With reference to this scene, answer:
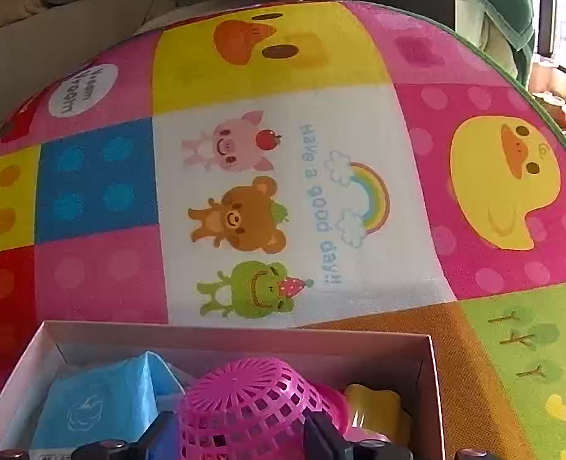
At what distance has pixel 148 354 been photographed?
19.1cm

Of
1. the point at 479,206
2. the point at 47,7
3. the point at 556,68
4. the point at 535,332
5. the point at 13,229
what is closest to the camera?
the point at 535,332

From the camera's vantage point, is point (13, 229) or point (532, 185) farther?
point (532, 185)

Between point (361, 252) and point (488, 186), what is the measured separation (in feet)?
0.41

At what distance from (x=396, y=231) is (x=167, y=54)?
0.841 ft

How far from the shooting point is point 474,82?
377mm

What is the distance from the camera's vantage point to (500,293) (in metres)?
0.31

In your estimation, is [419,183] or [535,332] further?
[419,183]

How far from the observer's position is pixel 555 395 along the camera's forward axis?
235 mm

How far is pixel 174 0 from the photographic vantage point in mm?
843

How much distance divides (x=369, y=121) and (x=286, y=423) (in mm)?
270

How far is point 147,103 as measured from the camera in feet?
1.20

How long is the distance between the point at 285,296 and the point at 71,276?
0.500ft

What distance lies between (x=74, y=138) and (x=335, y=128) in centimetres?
20.9

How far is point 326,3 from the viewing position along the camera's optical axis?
46.6cm

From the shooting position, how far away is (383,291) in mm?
314

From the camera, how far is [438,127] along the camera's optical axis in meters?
0.36

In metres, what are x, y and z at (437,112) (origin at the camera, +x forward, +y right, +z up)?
(0.362, 0.127, 0.100)

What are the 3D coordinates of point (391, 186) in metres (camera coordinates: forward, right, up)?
(0.342, 0.081, 0.034)

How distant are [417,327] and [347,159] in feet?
0.44

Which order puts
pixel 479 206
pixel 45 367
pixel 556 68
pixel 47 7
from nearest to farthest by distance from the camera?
pixel 45 367, pixel 479 206, pixel 47 7, pixel 556 68

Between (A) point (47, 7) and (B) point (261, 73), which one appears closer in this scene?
(B) point (261, 73)

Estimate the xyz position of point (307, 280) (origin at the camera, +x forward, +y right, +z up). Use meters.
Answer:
(0.317, 0.017, -0.034)
